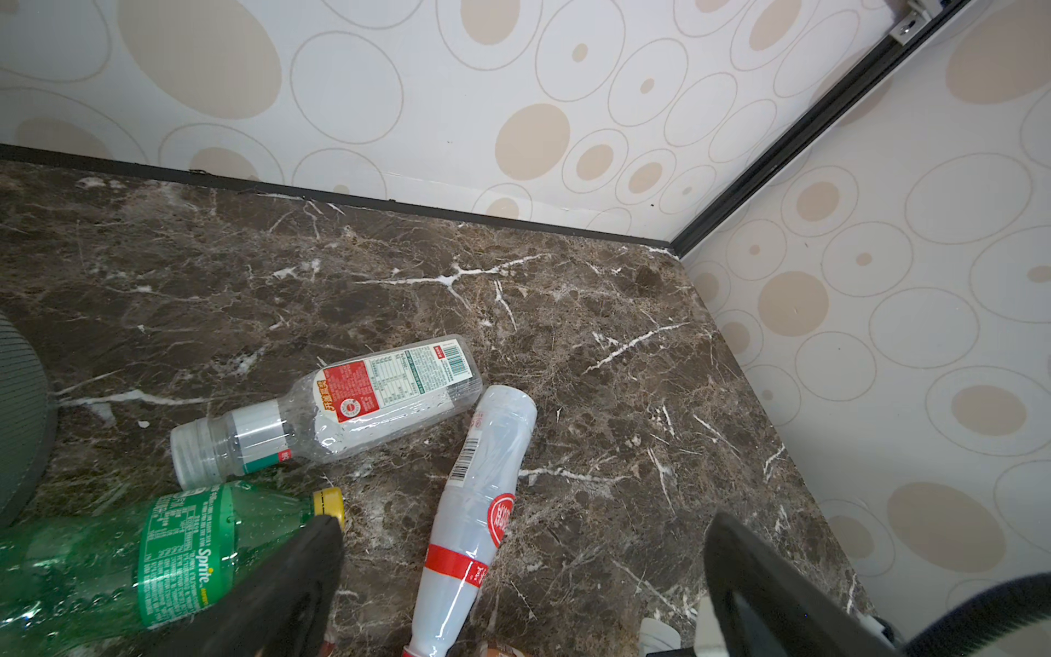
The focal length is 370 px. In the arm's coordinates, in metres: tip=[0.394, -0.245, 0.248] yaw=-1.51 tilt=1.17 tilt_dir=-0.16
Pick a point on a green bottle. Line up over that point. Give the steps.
Green bottle: pixel (114, 557)
Spot straight below the gripper: (370, 594)
Offset right in the image ~ -0.131 m
Offset up in the image ~ 0.009 m
Image right, in the arm's axes = (cos(yaw), sin(yaw)) = (cos(-1.51), sin(-1.51)) = (0.061, -0.998)
Image up, in the arm's axes = (-sin(yaw), cos(yaw)) = (0.998, 0.061)
Move = offset right * image right + offset up * image up = -0.131 * (0.061, -0.998) + 0.009 * (0.998, 0.061) = (0.001, 0.131) m
Target = tip + move = (0.394, -0.245) + (0.001, 0.131) = (0.395, -0.114) m
Distance to move = sqrt(0.001**2 + 0.131**2) = 0.131 m
Lined up before the move (within 0.02 m)? 0.131 >= 0.02, so no
